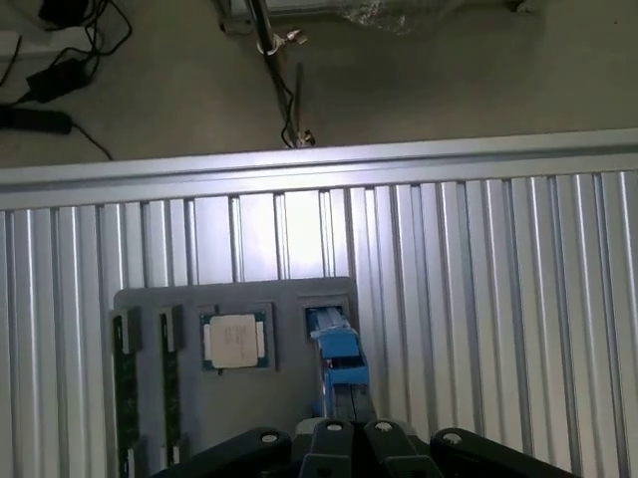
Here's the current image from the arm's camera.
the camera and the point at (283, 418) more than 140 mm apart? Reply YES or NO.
YES
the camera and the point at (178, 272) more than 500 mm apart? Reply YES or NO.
NO
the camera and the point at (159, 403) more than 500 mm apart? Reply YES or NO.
NO
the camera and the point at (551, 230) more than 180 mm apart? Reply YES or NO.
YES
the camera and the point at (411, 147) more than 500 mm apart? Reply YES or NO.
NO
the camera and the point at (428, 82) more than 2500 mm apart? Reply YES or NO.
NO
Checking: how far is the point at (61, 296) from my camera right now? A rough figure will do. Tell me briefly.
Looks like 338 mm.
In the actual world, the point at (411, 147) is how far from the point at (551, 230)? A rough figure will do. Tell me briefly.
roughly 142 mm
